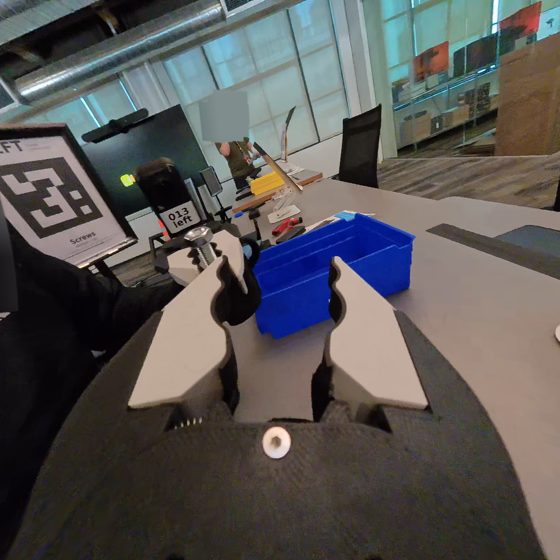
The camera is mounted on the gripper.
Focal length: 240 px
* **3D distance between the blue bin at x=303, y=301 and the point at x=127, y=229 (millimeters):** 603
* **3D distance between the point at x=35, y=271 and the point at x=462, y=243 (millimeters):** 732
* **3D distance between the point at x=448, y=25 and the point at x=558, y=476 (millimeters):** 6308
* **3D distance between the point at x=254, y=31 and the point at x=281, y=240 (millimeters):** 5108
* **the point at x=127, y=229 camera depth (millimeters):** 695
* **the blue bin at x=303, y=301 distance from viewpoint (millimeters):** 396
* **the point at x=448, y=25 camera depth (millimeters):** 3924
* **camera range to the point at x=35, y=271 (millimeters):** 317
